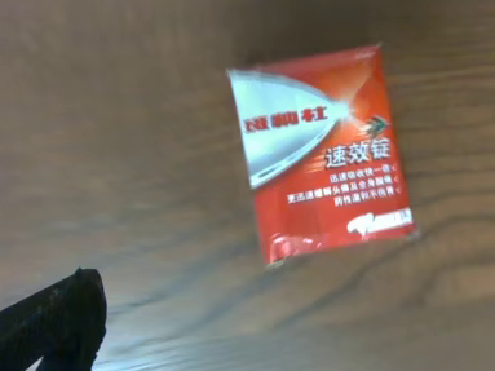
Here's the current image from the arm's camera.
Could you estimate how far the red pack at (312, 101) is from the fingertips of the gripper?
106 millimeters.
